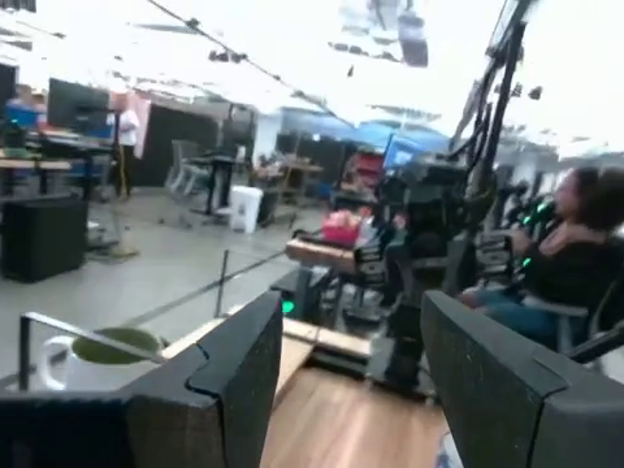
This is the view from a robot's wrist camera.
Is 7 inches more than the distance from the fingertips to the white mug at (102, 368)?
a: Yes
b: No
Answer:
b
